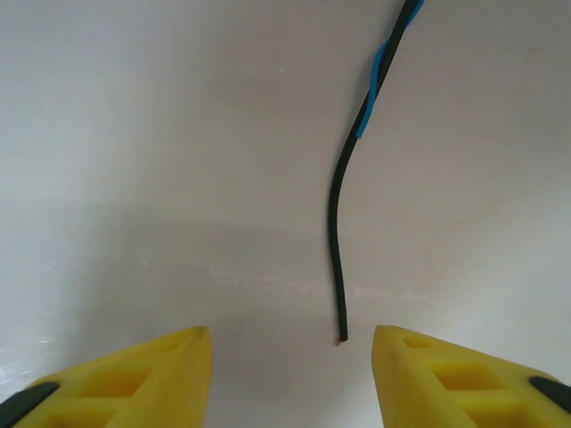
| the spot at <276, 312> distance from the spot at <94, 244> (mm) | 67 |
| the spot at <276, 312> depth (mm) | 131 |
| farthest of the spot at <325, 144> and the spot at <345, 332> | spot at <345, 332> |
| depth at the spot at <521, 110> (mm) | 116 |
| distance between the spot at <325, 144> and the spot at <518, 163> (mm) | 70 |
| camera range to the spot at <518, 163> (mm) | 122 |
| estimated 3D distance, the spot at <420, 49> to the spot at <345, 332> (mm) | 102 |
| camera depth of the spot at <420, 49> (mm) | 107 |
